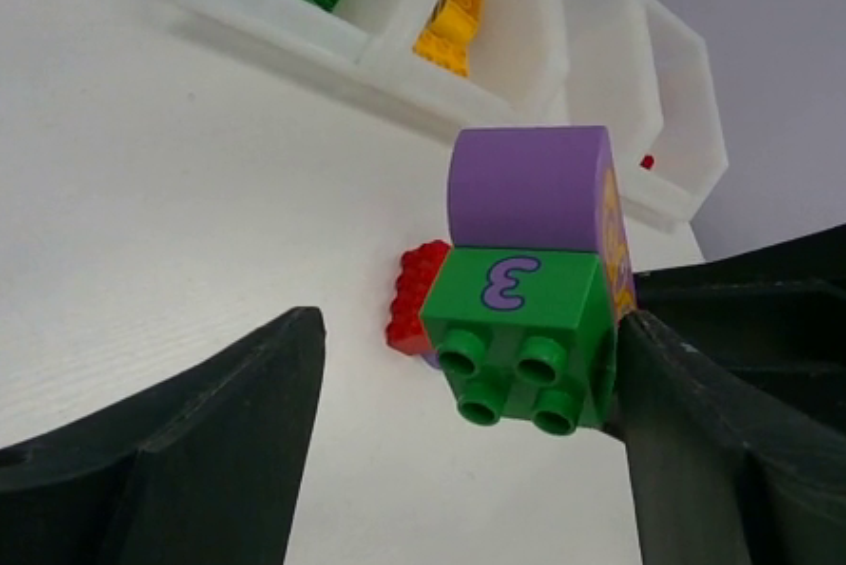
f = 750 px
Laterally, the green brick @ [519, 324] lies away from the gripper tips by 0.010 m to the right.
